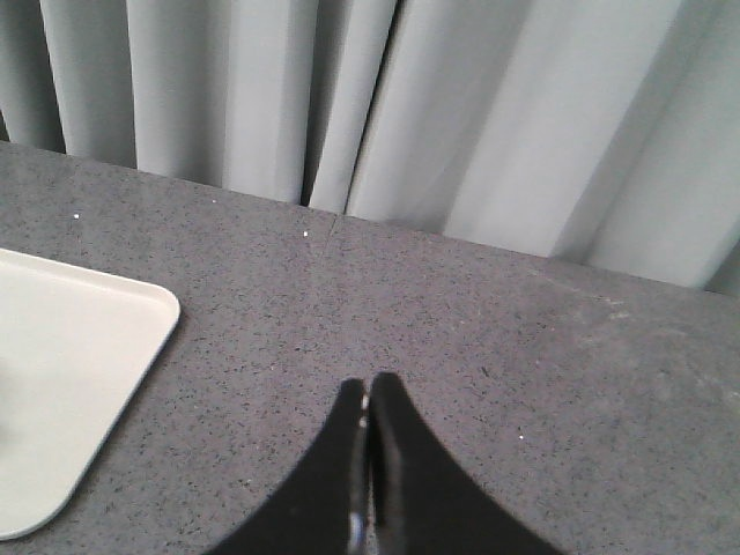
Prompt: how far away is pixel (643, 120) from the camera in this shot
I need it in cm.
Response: 55.7 cm.

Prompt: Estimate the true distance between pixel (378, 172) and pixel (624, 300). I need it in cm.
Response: 29.4 cm.

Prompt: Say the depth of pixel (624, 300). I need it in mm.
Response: 607 mm.

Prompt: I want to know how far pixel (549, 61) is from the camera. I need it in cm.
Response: 54.5 cm.

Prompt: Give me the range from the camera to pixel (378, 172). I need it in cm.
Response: 60.7 cm.

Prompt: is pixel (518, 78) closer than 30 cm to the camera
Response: No.

